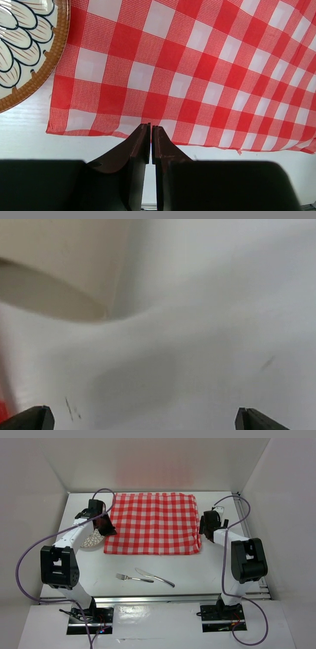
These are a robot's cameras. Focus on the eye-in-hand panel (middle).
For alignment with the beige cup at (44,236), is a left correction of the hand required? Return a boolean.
True

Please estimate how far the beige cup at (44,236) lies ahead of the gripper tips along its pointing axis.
1.2 inches.

